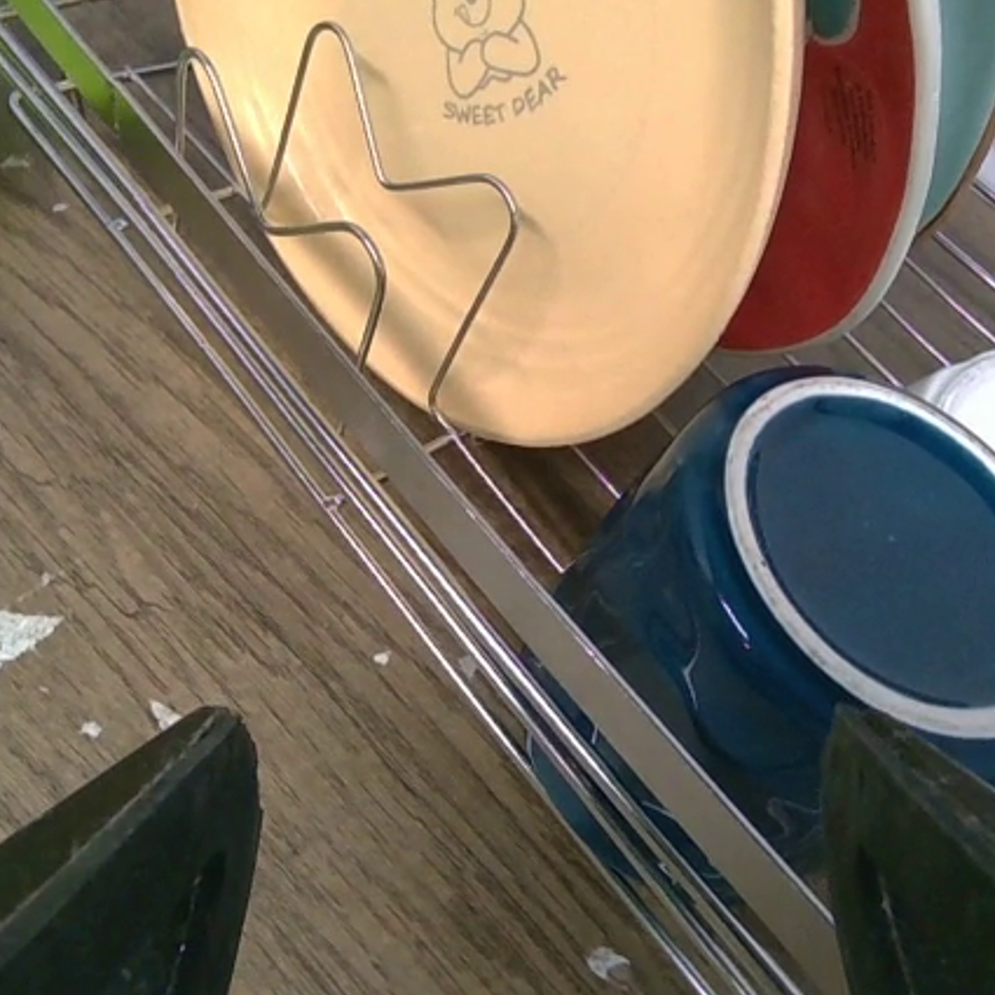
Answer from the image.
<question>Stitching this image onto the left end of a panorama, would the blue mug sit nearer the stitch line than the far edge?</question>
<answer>yes</answer>
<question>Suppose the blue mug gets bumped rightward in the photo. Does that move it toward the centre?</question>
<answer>no</answer>
